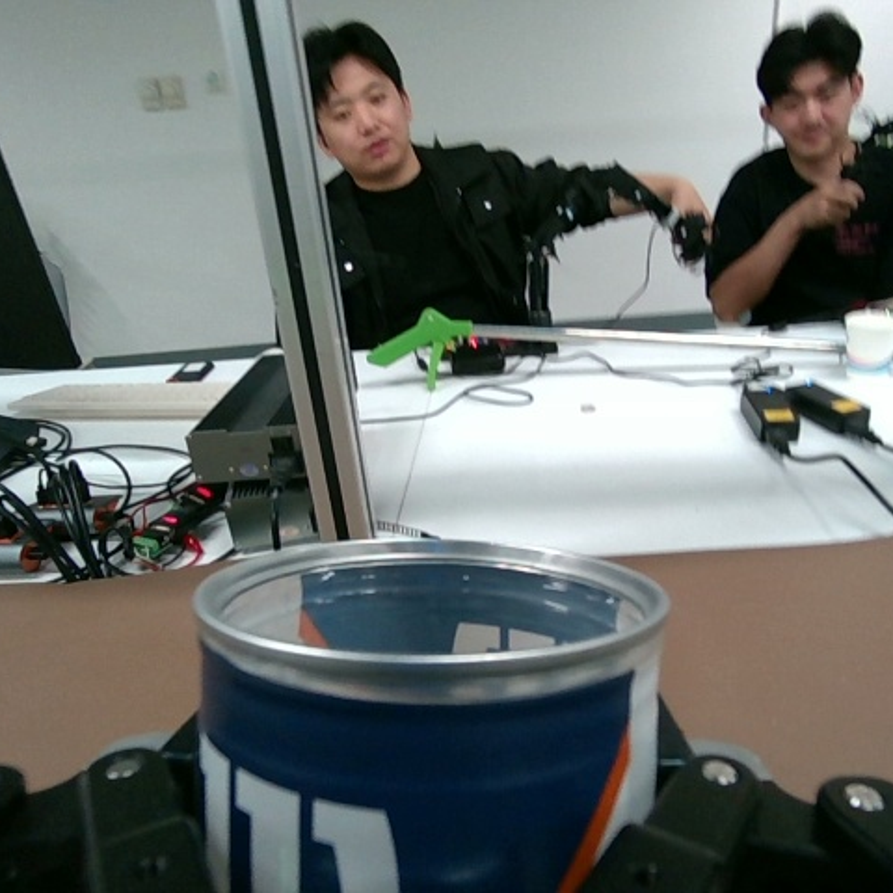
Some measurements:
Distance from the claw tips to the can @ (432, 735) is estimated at 8.1 centimetres.
